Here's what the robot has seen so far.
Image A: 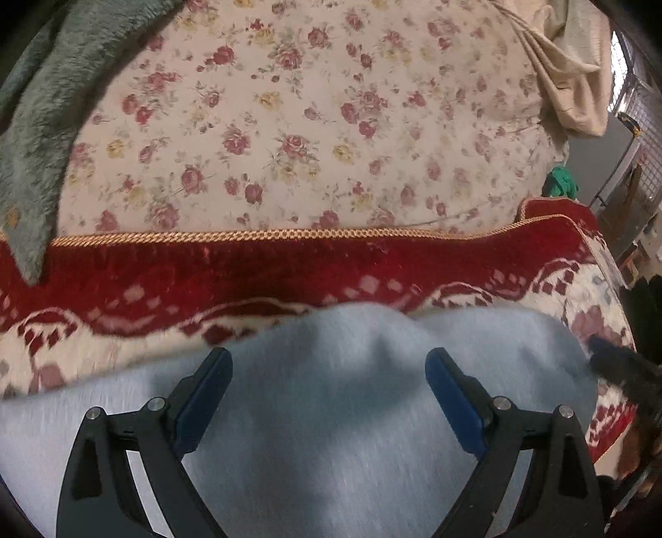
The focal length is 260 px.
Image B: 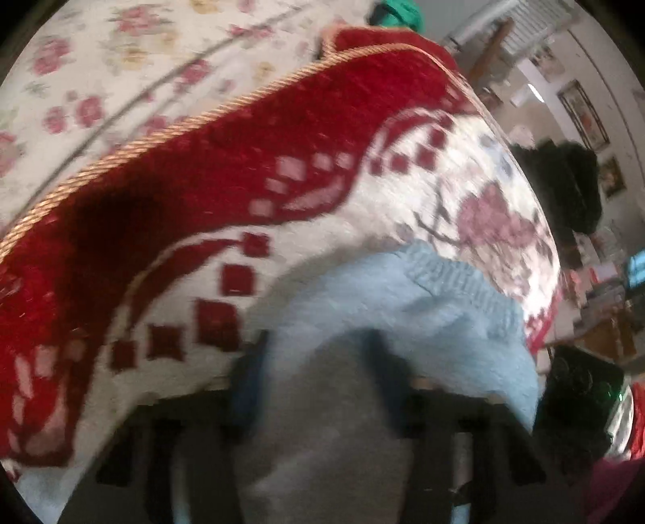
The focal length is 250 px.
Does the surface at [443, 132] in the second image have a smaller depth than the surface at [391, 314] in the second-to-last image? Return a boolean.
false
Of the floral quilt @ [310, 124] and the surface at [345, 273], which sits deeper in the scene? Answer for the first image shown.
surface at [345, 273]
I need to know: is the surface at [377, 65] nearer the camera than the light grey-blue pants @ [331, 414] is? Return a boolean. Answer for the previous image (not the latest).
false
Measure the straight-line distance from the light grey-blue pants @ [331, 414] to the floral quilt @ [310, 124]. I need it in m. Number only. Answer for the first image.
0.273
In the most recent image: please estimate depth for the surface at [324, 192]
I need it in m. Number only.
0.226
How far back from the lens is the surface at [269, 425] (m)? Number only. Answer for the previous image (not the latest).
0.133
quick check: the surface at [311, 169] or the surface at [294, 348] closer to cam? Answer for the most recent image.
surface at [294, 348]
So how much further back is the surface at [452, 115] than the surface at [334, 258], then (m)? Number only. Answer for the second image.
0.037
